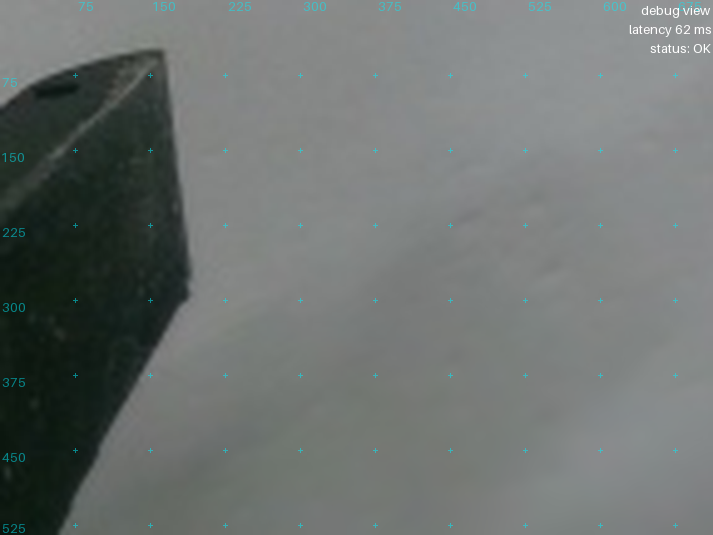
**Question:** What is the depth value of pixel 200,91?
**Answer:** About 145mm.

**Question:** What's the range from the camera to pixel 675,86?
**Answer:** About 139mm.

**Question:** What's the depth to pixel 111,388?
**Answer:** About 93mm.

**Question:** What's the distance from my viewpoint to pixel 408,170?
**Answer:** About 139mm.

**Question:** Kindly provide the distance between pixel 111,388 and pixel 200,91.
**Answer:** About 61mm.

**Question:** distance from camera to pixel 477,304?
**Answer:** About 134mm.

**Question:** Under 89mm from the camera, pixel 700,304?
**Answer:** No.

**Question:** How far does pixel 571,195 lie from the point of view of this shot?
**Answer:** About 136mm.

